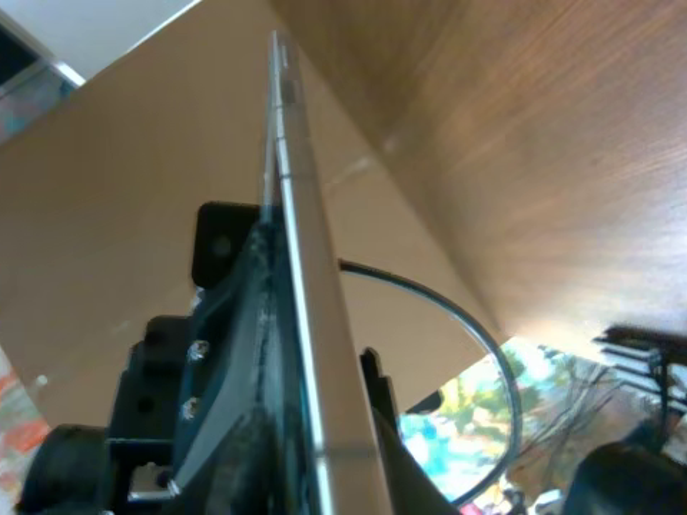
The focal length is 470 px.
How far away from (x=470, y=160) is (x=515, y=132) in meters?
0.112

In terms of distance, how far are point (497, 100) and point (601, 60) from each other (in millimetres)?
124

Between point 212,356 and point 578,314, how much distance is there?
0.477 metres

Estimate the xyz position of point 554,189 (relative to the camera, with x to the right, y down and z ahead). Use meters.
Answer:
(0.184, -0.060, 0.415)

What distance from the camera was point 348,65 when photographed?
672mm

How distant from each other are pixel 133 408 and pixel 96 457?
6.8 cm

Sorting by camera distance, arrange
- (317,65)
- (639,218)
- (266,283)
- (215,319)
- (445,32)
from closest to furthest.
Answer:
(266,283), (215,319), (639,218), (445,32), (317,65)

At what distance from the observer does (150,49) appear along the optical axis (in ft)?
2.704

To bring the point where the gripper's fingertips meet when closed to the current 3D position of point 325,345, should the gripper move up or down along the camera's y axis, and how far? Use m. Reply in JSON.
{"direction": "up", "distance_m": 0.022}

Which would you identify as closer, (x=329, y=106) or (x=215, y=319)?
(x=215, y=319)

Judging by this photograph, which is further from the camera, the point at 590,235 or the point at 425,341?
the point at 425,341

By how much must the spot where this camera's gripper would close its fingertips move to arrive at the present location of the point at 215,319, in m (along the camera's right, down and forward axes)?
(-0.037, -0.014, 0.059)

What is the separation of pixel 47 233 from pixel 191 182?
0.927 ft

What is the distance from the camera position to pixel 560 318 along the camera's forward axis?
1.873ft

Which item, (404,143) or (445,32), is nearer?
(445,32)

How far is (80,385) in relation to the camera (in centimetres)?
81.7

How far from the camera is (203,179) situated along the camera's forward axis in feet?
2.717

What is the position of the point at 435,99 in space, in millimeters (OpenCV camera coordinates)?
(99, -171, 506)

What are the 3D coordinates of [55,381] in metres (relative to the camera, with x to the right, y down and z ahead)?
(-0.529, 0.227, 0.820)

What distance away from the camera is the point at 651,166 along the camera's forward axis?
304 millimetres

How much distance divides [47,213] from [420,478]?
943mm

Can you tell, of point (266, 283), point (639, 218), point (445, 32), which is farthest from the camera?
point (445, 32)

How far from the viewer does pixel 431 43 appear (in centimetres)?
44.2

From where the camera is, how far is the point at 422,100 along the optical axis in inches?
21.00

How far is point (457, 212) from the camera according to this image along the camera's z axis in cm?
65.8

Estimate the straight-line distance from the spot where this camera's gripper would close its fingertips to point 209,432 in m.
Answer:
0.044

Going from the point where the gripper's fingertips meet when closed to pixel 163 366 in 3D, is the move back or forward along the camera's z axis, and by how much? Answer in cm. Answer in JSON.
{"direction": "forward", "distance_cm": 7.5}
